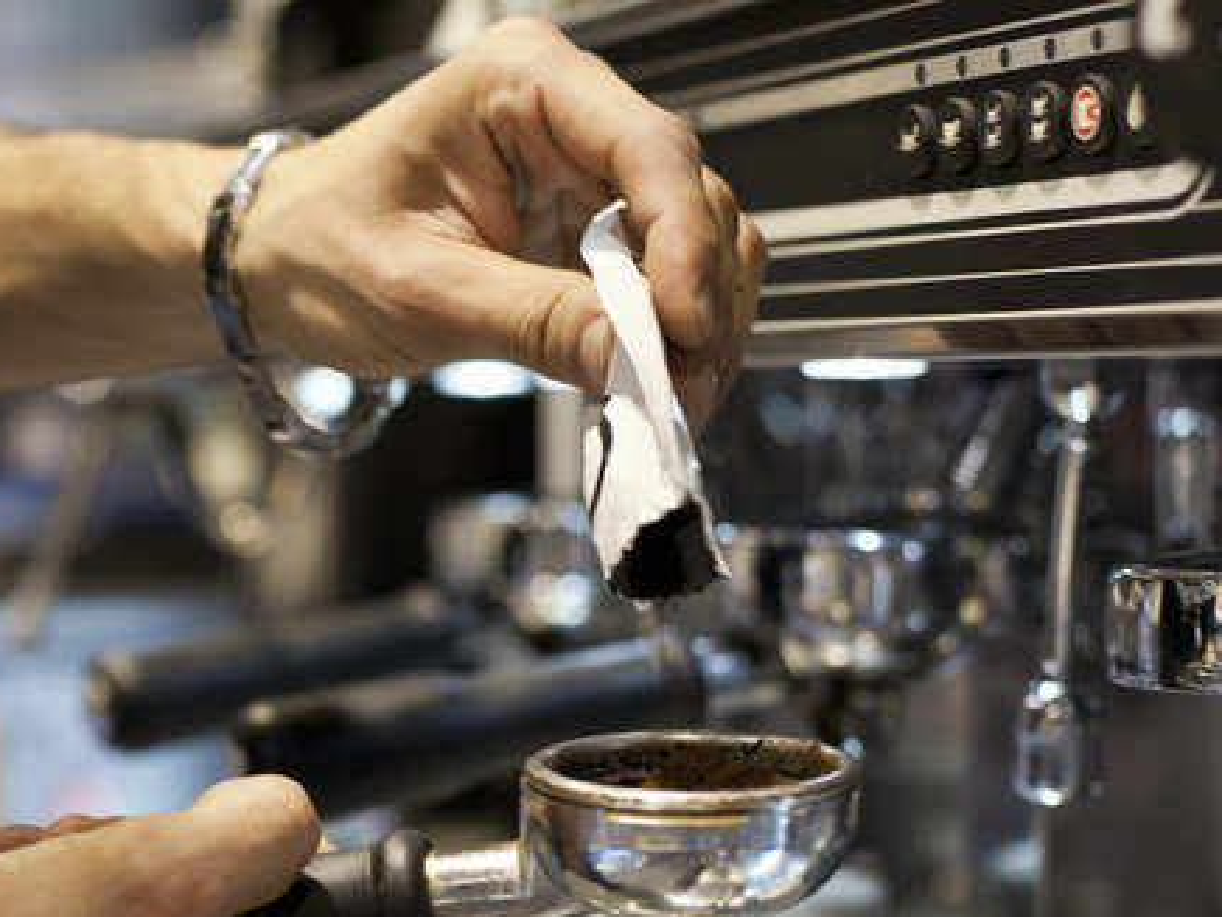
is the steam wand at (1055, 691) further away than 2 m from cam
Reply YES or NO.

NO.

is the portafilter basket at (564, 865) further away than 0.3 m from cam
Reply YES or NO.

YES.

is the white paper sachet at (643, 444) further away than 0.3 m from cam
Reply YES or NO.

YES.

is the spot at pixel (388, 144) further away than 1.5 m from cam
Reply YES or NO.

NO.

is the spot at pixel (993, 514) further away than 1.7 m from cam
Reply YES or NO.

NO.

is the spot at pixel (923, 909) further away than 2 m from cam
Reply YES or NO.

NO.

